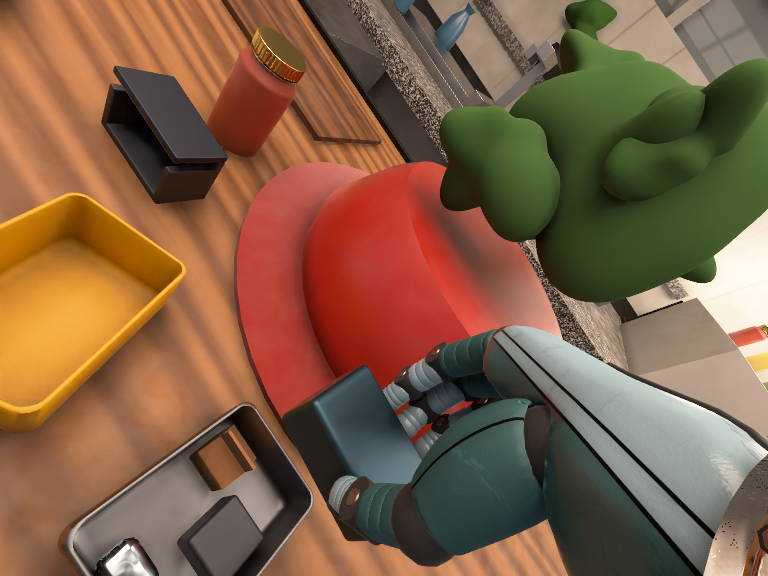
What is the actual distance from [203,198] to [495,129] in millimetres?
319

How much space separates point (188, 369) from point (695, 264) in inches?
17.17

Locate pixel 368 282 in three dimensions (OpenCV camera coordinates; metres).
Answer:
(-0.016, -0.006, 0.340)

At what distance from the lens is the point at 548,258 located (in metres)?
0.317

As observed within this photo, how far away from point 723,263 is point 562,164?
2253mm

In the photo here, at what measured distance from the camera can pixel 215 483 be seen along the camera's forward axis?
0.798 ft

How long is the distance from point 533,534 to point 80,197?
2.247ft

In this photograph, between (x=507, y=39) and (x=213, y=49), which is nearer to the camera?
(x=213, y=49)

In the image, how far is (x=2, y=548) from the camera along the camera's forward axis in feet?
0.594

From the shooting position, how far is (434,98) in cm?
136.7

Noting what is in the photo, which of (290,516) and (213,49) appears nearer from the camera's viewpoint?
(290,516)

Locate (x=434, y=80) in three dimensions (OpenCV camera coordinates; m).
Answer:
(0.234, -0.961, 1.527)

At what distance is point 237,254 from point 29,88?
0.226m

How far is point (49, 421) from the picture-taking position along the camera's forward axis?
21.5 centimetres

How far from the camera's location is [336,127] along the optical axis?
64.3cm

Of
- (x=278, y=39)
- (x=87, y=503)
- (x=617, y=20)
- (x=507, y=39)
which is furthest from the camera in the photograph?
(x=507, y=39)

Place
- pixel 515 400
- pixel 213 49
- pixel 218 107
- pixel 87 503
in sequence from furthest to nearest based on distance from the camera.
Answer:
1. pixel 213 49
2. pixel 218 107
3. pixel 87 503
4. pixel 515 400

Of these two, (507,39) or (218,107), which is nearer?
(218,107)

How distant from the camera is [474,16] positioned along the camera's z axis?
6.538 ft

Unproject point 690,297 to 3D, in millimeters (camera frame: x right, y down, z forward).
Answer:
(1789, 55, 1925)

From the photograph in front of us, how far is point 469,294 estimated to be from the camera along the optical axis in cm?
36.3

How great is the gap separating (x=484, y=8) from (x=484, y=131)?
7.394 ft

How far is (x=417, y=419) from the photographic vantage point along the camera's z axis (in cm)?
15.7
